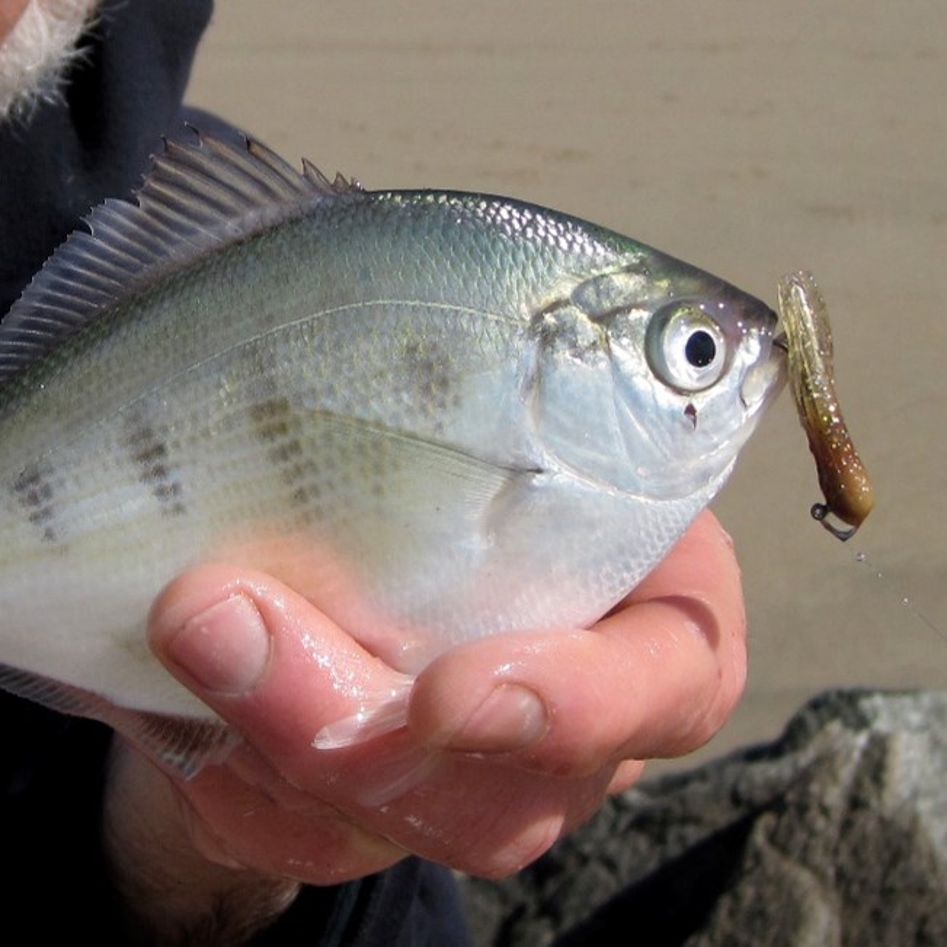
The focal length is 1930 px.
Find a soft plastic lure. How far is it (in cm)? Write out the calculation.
Location: (822, 408)
Edge pixels: (793, 274), (851, 536)
Size in the image = √((851 - 793)² + (536 - 274)²) = 268 px
Real size ≈ 4.7 cm
Distance = focal length × real size / size in the image = 1930 × 4.7 / 268 = 33.8 cm
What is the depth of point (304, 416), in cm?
32.7
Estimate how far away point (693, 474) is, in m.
0.329
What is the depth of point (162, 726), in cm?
34.7
